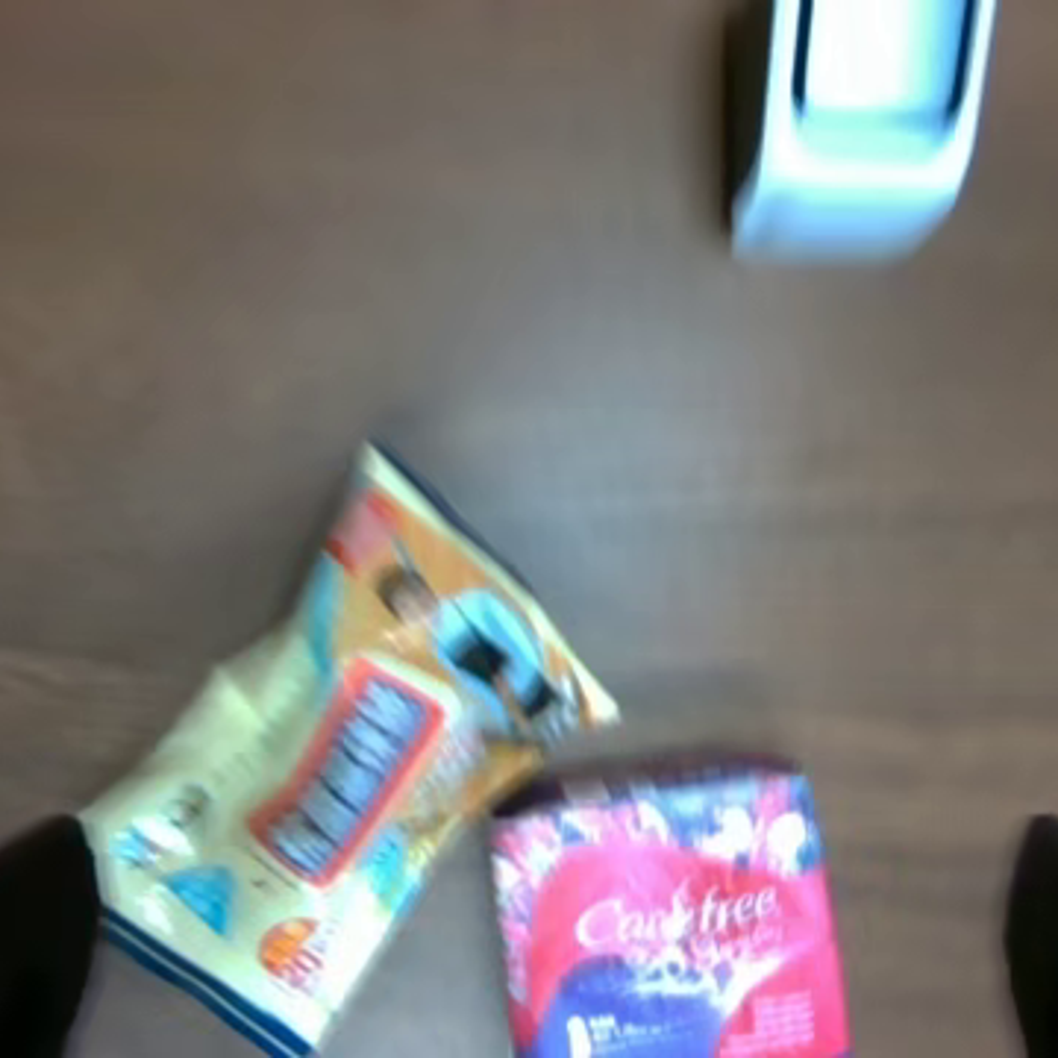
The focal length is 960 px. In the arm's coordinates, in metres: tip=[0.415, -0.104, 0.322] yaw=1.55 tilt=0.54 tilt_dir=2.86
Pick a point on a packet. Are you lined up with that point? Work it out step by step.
Packet: at (377, 721)
Spot straight below the gripper: (420, 665)
Error right in the image ≈ -0.016 m
Error up in the image ≈ -0.022 m
Image right, in the arm's axes = (cos(yaw), sin(yaw)) = (cos(1.55), sin(1.55)) = (0.021, 1.000)
Image up, in the arm's axes = (-sin(yaw), cos(yaw)) = (-1.000, 0.021)
Move = error right · image right + error up · image up = -0.016 · (0.021, 1.000) + (-0.022) · (-1.000, 0.021) = (0.022, -0.016) m
New position = tip + move = (0.415, -0.104) + (0.022, -0.016) = (0.437, -0.120) m
Distance to move = √(0.022² + (-0.016)²) = 0.027 m
Lined up (within 0.02 m)? 0.027 ≥ 0.02, so no
